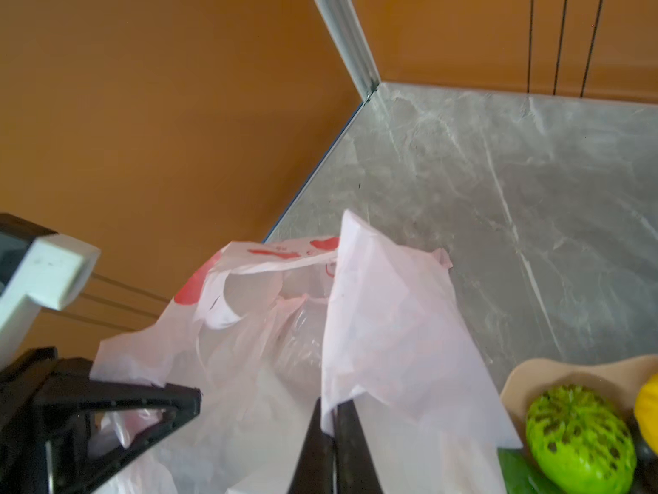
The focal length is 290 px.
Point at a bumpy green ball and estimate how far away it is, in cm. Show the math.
Position in the image: (577, 433)
Opposite edges: (543, 472), (621, 418)
Size in the image = sqrt((621 - 543)^2 + (472 - 418)^2) = 95 px
Real size ≈ 6.6 cm
Depth = focal length * real size / size in the image = 290 * 6.6 / 95 = 20.1 cm
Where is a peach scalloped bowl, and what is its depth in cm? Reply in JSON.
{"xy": [560, 367], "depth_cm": 24.8}
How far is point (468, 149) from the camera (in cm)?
45.7
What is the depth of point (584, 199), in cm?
34.8
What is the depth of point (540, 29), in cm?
38.9
